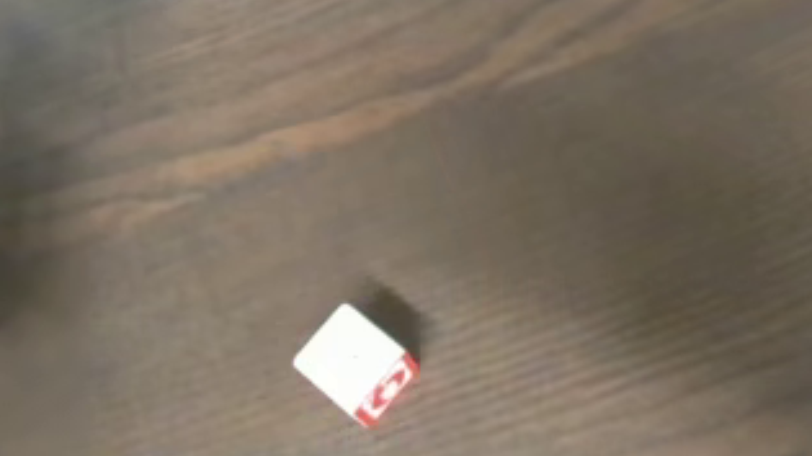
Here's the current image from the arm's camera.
(1) How wide should I open the fingers to get around the red-and-white block?
Solution: 0.039 meters
